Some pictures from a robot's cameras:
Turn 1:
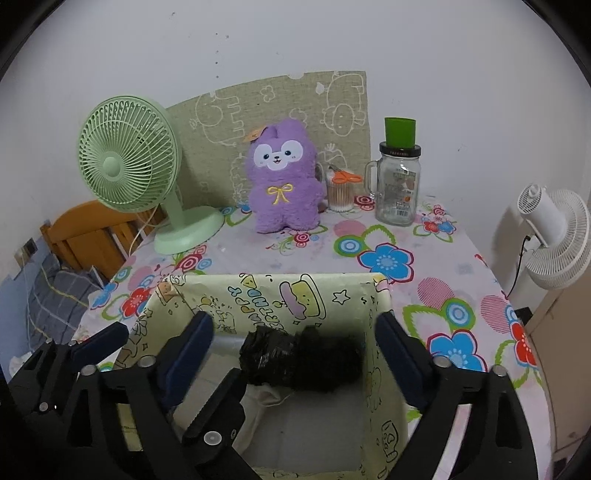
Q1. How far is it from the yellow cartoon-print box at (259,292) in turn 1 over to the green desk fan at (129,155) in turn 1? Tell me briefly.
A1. roughly 28.9 centimeters

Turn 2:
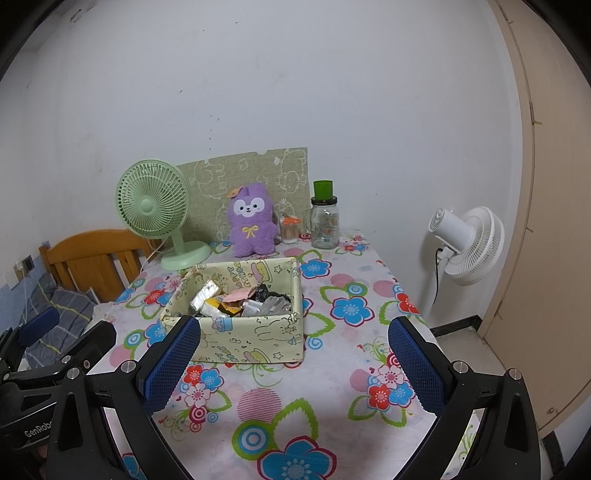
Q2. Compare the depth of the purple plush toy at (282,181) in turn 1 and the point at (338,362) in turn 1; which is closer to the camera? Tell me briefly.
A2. The point at (338,362) in turn 1.

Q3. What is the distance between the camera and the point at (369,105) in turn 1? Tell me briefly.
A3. Its depth is about 37.5 centimeters.

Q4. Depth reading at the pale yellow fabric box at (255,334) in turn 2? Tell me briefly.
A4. Somewhere near 27.0 centimeters.

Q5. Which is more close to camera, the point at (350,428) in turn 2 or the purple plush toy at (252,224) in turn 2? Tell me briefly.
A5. The point at (350,428) in turn 2, I think.

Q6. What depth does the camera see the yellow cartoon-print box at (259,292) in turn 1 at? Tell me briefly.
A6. Estimated at 18.0 centimeters.

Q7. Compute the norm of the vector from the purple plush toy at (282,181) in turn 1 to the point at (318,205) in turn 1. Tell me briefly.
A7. 10.2 centimeters

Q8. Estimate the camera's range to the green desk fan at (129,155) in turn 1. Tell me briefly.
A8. Somewhere near 25.2 centimeters.

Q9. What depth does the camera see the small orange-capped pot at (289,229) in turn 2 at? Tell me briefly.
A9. The depth is 67.0 centimeters.

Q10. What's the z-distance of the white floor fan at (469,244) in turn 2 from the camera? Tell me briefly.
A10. Approximately 57.9 centimeters.

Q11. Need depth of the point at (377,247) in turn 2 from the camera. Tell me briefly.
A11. 79.9 centimeters.

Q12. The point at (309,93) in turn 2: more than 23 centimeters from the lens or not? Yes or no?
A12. yes

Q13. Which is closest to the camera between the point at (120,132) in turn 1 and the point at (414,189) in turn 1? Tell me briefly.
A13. The point at (120,132) in turn 1.

